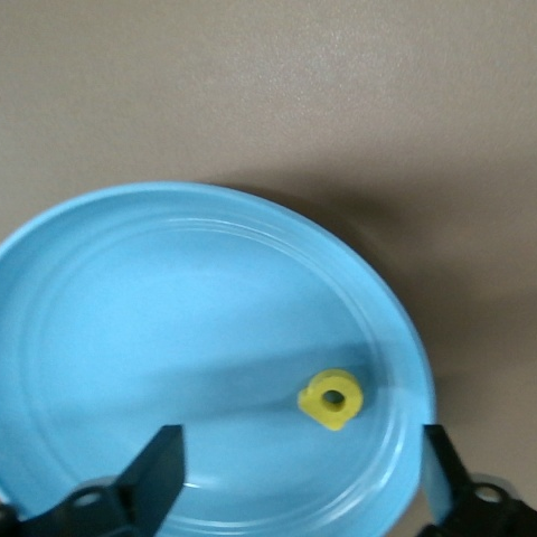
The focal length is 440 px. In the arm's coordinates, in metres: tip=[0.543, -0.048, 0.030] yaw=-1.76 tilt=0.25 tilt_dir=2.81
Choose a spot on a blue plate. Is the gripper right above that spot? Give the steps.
Blue plate: at (147, 307)
Spot straight below the gripper: (309, 400)
Offset right in the picture: about -0.069 m
Offset up in the picture: about 0.040 m
Picture right, in the arm's axes = (cos(yaw), sin(yaw)) = (cos(-1.76), sin(-1.76)) = (-0.188, -0.982)
Picture up, in the arm's axes = (-sin(yaw), cos(yaw)) = (0.982, -0.188)
Move = offset right * picture right + offset up * picture up = -0.069 * (-0.188, -0.982) + 0.040 * (0.982, -0.188) = (0.052, 0.060) m
Target = tip + move = (0.543, -0.048) + (0.052, 0.060) = (0.595, 0.012) m
Length of the move = sqrt(0.052^2 + 0.060^2) = 0.079 m
Lined up (within 0.02 m)? 0.079 >= 0.02, so no
